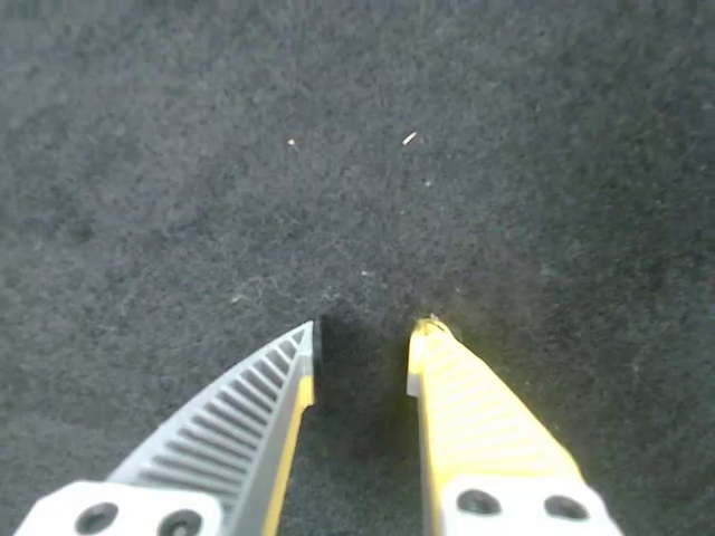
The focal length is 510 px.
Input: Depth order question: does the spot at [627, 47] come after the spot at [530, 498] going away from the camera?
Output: yes
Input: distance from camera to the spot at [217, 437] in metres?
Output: 0.085 m
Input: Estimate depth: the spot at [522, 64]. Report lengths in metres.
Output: 0.099 m
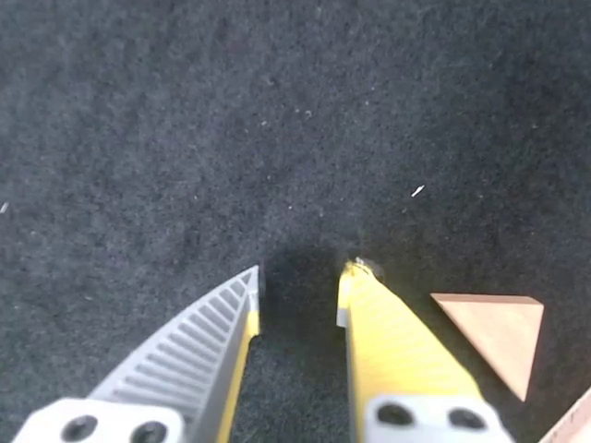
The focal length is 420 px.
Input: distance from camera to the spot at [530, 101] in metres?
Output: 0.123 m
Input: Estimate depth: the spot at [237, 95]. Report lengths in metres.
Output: 0.118 m
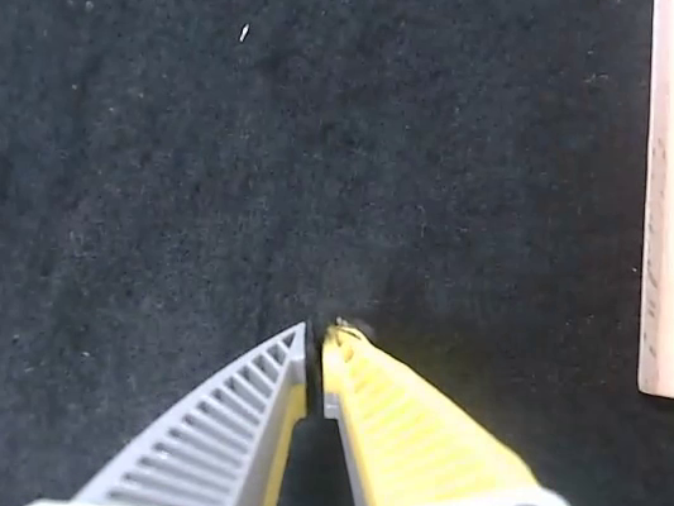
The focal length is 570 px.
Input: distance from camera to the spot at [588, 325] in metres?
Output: 0.138 m
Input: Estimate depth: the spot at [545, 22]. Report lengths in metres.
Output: 0.146 m
